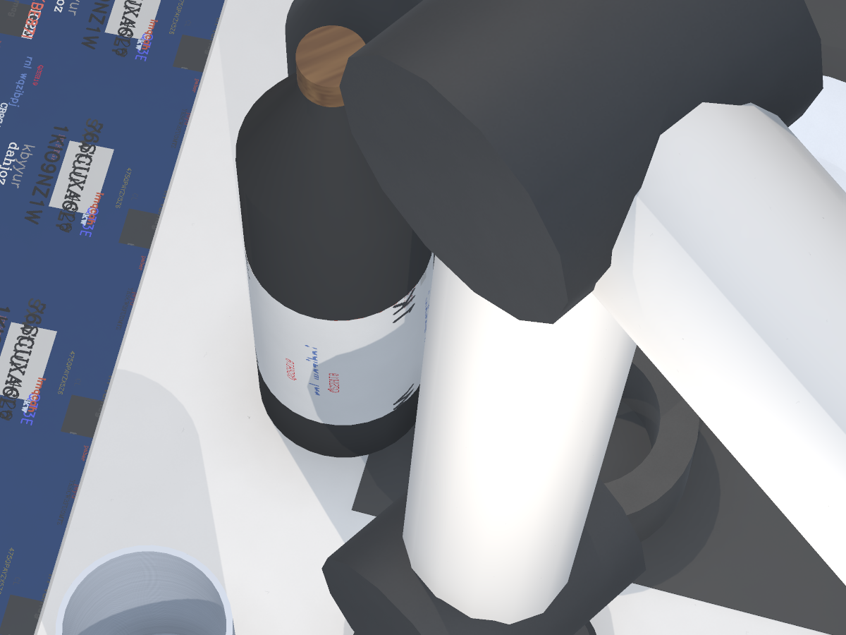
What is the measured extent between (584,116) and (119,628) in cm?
63.8

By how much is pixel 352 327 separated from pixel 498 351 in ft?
1.224

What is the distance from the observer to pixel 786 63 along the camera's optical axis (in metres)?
0.764

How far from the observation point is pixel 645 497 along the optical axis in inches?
51.95

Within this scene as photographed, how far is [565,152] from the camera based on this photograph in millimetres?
732

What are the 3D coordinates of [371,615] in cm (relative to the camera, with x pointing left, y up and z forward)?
(2.2, -12.7, 115.7)

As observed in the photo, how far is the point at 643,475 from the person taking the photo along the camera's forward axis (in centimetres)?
132.5

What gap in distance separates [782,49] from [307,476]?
65.3 cm

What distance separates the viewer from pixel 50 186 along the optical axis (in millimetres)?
2385

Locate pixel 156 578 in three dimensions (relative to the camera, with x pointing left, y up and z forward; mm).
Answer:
(124, -122, 1267)

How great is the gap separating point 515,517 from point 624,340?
5.59 inches

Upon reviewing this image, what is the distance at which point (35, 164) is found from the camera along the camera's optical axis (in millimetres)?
2395

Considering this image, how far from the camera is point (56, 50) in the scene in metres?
2.448

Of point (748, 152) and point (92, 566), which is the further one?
point (92, 566)

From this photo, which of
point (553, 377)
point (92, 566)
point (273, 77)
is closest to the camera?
point (553, 377)

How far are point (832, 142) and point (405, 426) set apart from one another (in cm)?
28.4

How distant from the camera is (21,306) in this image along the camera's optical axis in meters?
2.332

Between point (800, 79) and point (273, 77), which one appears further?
point (273, 77)

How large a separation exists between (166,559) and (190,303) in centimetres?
21.2

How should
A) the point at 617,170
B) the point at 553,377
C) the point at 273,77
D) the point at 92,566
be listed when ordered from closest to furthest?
the point at 617,170
the point at 553,377
the point at 92,566
the point at 273,77

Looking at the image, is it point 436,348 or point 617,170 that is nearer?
point 617,170

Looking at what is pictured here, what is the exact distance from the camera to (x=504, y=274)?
2.555 ft

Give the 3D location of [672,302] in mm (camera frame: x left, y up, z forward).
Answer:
(-69, 4, 750)
